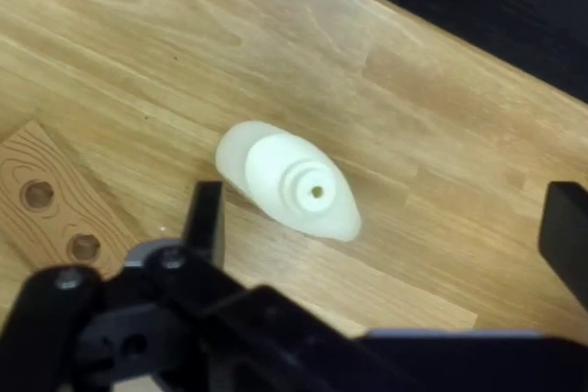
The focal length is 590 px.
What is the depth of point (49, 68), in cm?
25.9
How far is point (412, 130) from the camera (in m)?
0.28
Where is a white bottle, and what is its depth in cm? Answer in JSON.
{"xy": [278, 170], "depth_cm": 19.3}
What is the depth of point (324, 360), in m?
0.08
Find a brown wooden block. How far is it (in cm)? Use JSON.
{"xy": [29, 190], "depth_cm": 25.4}
